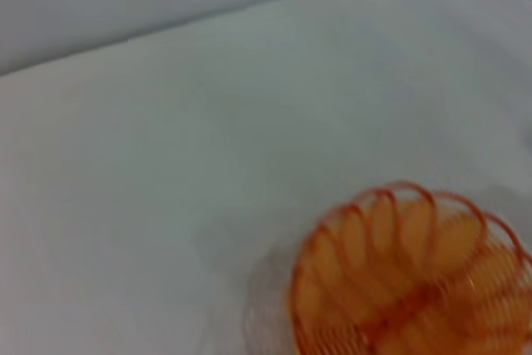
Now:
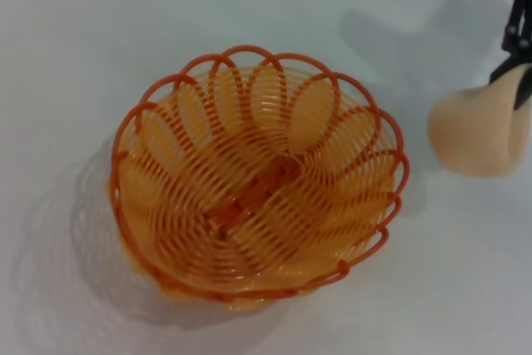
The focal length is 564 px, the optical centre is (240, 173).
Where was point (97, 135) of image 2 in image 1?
[269, 242]
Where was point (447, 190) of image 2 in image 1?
out of view
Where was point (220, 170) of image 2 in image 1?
[371, 288]
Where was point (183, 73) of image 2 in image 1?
[350, 204]
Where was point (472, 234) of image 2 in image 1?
out of view
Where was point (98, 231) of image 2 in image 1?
[267, 328]
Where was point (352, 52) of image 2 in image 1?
[493, 183]
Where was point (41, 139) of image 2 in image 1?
[226, 242]
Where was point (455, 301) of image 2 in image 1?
out of view
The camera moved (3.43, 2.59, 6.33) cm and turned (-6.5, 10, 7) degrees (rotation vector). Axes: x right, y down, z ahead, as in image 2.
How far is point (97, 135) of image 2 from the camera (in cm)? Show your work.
In image 1: (269, 242)
Lens distortion: small
With the camera's turn undone = (269, 242) rotated by (6.5, -10, -7) degrees = (175, 180)
Parallax in x = 175 - 97 = 78 px
Pixels from centre = 175 - 240 = -65 px
Depth = (focal length * move right - pixels from centre * move ahead) / parallax = (564 * 3.43 - (-65) * 6.33) / 78 = (1934.52 - (-411.45)) / 78 = 2345.97 / 78 = 30.1 cm
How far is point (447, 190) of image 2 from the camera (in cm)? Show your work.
In image 1: out of view, so can't triangulate
Depth ~ 37.9 cm
